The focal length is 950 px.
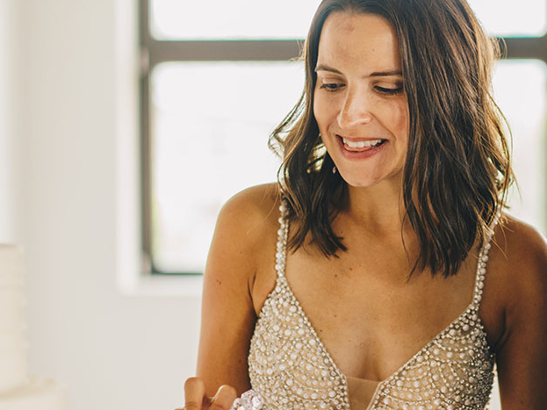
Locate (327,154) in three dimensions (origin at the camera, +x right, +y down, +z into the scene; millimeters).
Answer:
(109, -100, 1879)

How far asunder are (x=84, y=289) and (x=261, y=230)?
2749mm

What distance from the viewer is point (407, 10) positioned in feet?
5.52

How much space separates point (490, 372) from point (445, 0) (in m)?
0.73

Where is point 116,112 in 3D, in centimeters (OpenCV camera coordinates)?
(-73, -43, 445)

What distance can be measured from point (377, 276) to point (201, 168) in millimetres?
2975

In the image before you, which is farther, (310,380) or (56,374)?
(56,374)

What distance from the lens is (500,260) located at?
180cm

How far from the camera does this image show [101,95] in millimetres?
4457

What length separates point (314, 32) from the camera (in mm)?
1814

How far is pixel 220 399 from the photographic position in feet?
4.79

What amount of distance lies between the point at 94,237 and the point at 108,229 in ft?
0.25

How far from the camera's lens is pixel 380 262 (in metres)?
1.88

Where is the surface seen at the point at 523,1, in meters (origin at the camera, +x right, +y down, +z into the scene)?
(1.21, -0.98, 4.47)

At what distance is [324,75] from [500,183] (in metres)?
0.43

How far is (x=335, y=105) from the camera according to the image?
171 cm

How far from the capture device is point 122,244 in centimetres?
452

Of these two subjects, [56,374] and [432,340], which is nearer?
[432,340]

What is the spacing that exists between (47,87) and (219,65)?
817 millimetres

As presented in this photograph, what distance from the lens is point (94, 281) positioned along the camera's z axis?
451cm
